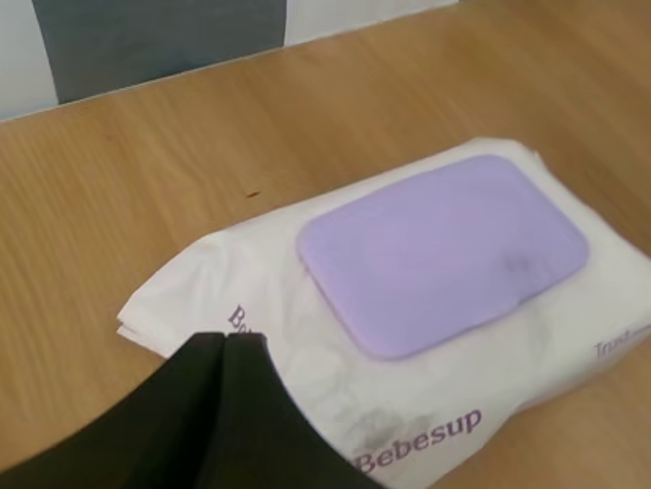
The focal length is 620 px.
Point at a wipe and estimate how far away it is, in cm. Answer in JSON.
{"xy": [405, 417], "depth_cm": 21.0}
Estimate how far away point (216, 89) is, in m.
0.394
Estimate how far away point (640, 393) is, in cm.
29.5
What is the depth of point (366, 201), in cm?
25.4
